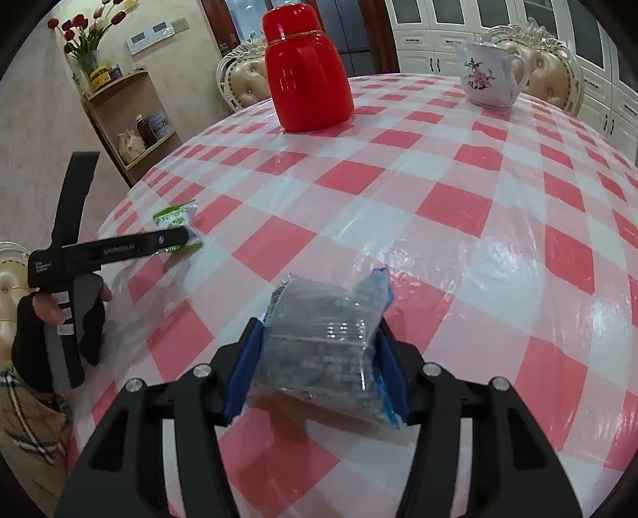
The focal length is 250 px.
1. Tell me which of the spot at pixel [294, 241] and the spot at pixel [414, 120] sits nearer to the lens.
spot at pixel [294, 241]
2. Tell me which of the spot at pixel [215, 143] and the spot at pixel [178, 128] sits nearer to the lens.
spot at pixel [215, 143]
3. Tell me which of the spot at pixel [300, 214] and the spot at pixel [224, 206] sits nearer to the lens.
spot at pixel [300, 214]
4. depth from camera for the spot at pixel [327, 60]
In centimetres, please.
28.0
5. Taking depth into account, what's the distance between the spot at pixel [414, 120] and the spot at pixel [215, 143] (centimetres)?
42.5
